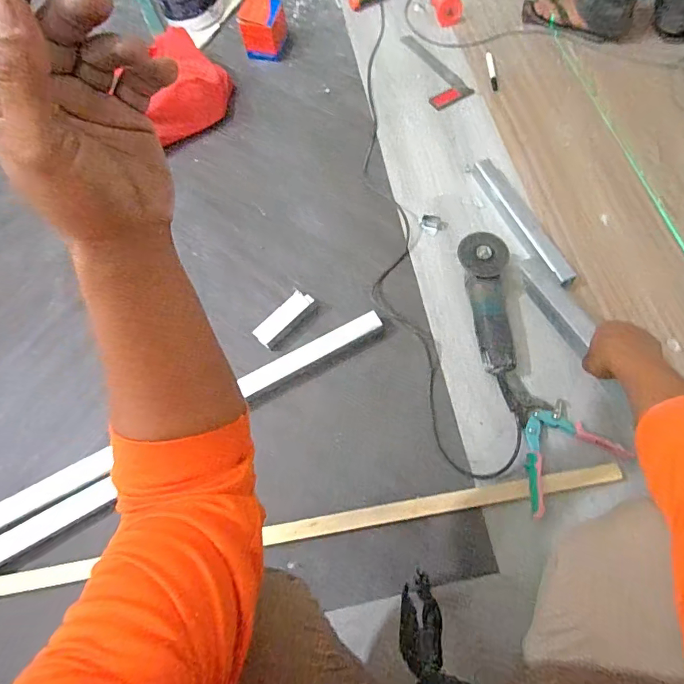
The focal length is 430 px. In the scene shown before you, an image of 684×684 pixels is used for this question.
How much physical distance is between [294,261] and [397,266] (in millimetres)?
223

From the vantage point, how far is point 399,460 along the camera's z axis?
776mm

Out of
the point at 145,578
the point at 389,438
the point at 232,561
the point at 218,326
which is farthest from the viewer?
the point at 218,326

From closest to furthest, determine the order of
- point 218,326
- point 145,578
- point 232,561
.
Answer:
point 145,578, point 232,561, point 218,326

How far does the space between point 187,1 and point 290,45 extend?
0.282 meters

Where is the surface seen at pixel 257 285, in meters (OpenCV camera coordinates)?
(-0.175, -0.121, 0.920)

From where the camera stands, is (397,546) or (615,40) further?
(615,40)

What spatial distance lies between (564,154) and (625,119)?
23.8 centimetres

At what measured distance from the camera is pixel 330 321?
35.30 inches

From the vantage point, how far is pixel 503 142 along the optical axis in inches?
39.16

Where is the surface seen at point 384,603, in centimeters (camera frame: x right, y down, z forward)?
(6.7, 39.0, 67.7)

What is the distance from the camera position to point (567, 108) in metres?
1.010

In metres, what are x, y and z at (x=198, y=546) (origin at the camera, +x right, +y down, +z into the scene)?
(-0.098, 0.141, 0.323)

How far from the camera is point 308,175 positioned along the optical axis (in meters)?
0.994

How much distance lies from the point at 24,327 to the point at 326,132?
2.564ft

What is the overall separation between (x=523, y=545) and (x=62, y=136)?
0.741 meters

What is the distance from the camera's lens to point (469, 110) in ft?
3.373

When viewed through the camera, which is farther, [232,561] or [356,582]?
[356,582]

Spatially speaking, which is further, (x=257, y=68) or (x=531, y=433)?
(x=257, y=68)

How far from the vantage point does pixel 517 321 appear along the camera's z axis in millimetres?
805

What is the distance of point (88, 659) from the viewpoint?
25.3 centimetres

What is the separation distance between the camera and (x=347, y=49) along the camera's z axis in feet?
3.777

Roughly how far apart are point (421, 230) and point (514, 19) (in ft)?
2.641
